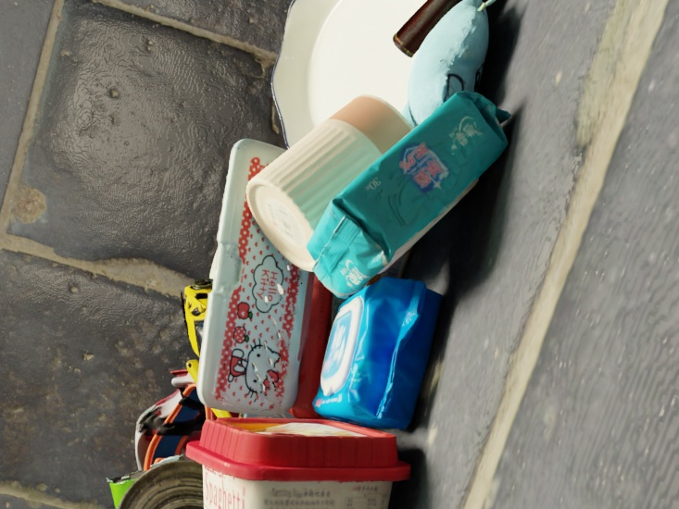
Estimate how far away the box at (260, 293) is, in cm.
65.7
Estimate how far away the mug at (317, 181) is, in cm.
60.6
